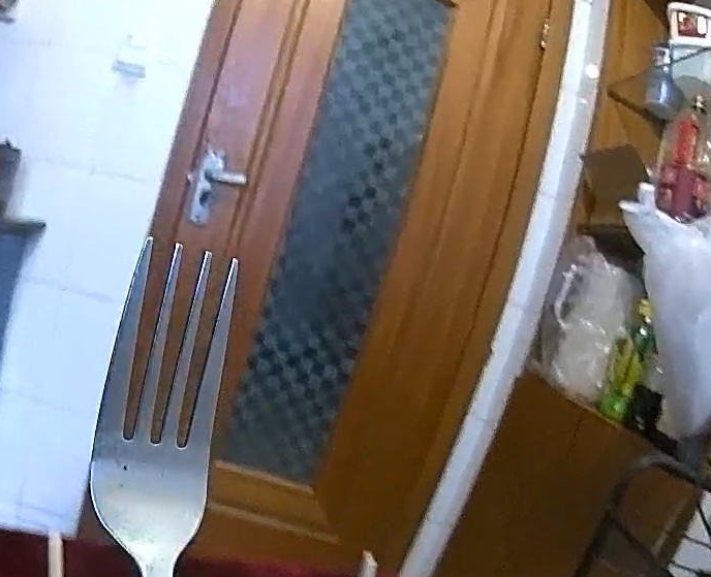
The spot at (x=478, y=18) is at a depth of 5.0 ft.
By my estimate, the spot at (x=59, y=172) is 4.6 ft from the camera.
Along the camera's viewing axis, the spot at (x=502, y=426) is 4.7 ft out.
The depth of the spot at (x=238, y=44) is 4.7 ft.
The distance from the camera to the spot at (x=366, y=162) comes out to 4.9 ft.
